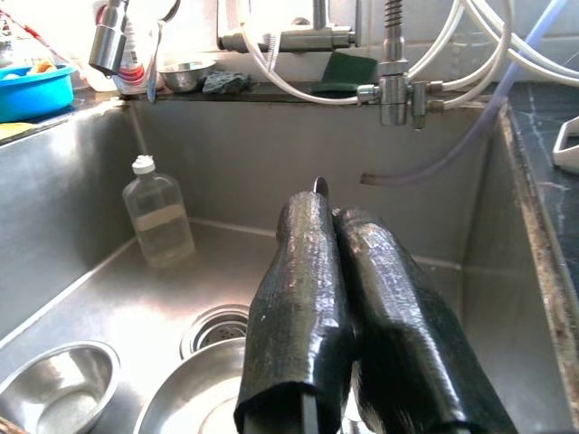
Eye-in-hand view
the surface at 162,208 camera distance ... 530 mm
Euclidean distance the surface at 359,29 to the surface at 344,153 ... 149 mm
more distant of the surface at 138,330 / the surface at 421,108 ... the surface at 138,330
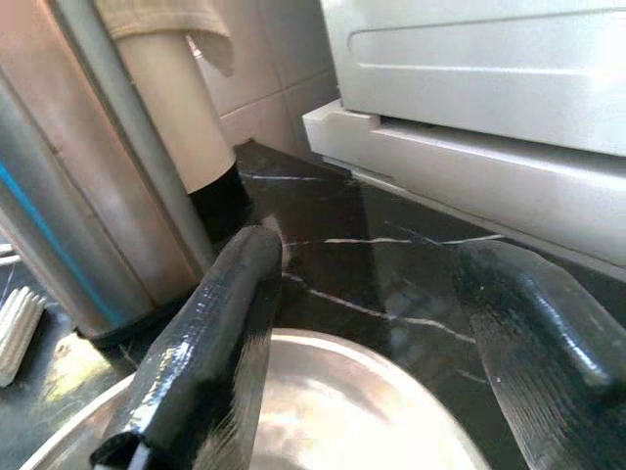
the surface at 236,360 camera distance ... 61 mm
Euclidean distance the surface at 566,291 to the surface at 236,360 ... 58 mm
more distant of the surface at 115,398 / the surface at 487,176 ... the surface at 487,176
